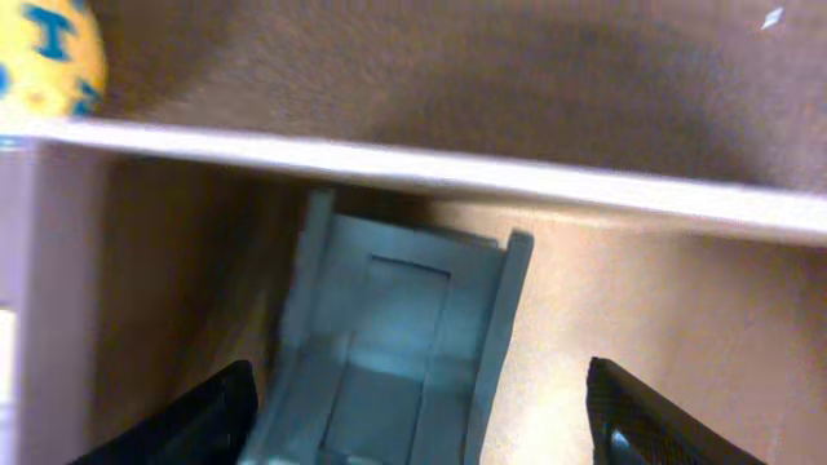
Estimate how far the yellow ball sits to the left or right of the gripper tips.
Left 10.2cm
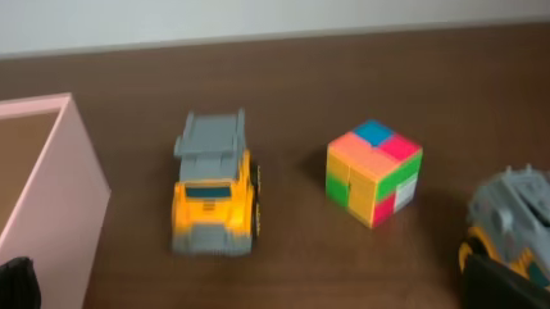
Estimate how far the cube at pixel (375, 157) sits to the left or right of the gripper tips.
Right 9.8cm
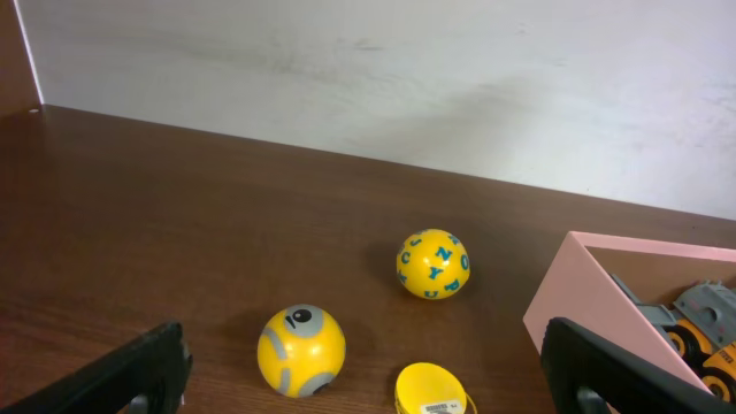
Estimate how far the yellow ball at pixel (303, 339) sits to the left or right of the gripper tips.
Left 4.0cm
